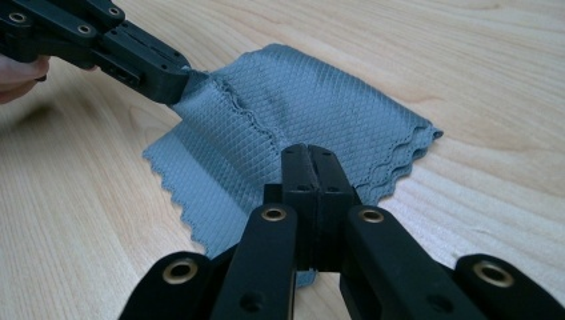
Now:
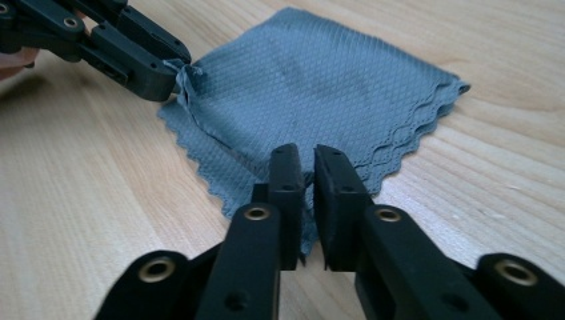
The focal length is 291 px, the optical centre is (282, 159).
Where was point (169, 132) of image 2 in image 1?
[155, 174]
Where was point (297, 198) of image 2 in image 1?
on the gripper
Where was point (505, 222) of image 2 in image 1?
hidden
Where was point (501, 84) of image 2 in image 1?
[474, 123]
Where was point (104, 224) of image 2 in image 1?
[90, 271]
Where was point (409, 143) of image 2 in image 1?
[386, 185]
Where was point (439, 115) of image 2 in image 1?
[413, 158]
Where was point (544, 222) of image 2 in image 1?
hidden
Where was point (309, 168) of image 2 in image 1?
hidden
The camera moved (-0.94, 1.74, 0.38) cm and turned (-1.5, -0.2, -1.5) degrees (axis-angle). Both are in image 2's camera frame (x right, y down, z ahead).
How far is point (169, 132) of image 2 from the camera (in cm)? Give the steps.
Same point in image 1: (155, 174)
Lens distortion: small
Without the rotation = (155, 174) rotated by (1.5, 0.2, 1.5) degrees = (156, 163)
Disparity in y = 163 - 132 = 31 px
Pixels from centre = 163 - 159 = 4 px
Depth = (focal length · move down - pixels from centre · move ahead) / disparity = (291 · 1.74 - 4 · 0.38) / 31 = (506.34 - 1.52) / 31 = 504.82 / 31 = 16.3 cm
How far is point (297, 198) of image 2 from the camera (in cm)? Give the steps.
Same point in image 1: it moves with the camera, so can't triangulate
Estimated depth ≈ 7.4 cm
